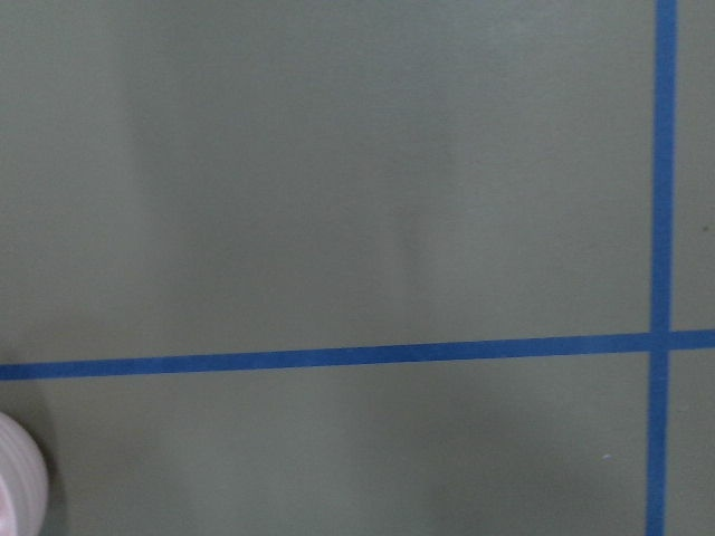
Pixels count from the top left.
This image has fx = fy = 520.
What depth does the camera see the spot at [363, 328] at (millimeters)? Approx. 285 mm.
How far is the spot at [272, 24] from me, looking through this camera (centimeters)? Approx. 27.0 cm.
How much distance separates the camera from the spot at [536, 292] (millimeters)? Approx. 273 mm.
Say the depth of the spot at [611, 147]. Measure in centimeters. Approx. 26.1 cm.
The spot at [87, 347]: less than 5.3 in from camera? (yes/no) No.
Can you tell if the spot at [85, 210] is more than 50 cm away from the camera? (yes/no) No.
